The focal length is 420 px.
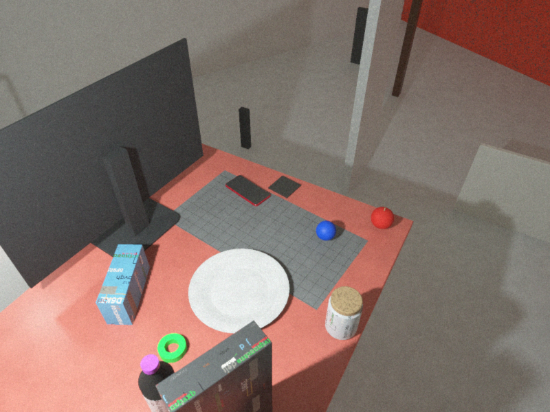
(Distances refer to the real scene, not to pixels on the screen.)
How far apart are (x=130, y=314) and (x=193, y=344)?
0.166 metres

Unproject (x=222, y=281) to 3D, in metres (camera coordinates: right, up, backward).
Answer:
(-0.136, -0.195, -1.088)

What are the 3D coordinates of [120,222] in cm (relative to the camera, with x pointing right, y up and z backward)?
(-45.1, -4.7, -122.8)

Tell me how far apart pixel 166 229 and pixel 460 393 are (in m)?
1.458

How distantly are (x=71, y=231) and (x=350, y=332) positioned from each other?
27.74 inches

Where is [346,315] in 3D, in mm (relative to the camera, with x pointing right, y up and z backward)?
(153, -235, -902)

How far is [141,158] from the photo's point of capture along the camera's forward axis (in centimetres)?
112.6

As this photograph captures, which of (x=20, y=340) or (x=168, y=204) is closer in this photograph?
(x=20, y=340)

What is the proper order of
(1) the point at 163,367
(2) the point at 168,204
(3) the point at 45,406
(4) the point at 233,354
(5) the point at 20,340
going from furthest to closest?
(2) the point at 168,204 > (5) the point at 20,340 > (3) the point at 45,406 > (1) the point at 163,367 > (4) the point at 233,354

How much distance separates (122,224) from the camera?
122.1 centimetres

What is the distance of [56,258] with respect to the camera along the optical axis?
1016mm

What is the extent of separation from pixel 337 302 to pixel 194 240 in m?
0.472

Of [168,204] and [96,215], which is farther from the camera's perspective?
[168,204]

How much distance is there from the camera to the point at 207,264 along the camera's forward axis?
1.109m

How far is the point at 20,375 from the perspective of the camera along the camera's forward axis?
0.913 meters

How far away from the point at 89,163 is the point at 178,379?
0.592m

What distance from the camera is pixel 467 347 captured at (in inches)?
76.99

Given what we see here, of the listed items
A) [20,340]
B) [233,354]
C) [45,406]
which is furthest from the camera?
[20,340]

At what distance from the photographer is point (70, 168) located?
947 mm

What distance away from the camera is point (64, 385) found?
35.38 inches

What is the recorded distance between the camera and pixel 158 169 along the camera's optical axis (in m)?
1.198

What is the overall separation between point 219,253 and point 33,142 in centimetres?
51.1

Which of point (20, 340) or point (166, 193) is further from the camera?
point (166, 193)
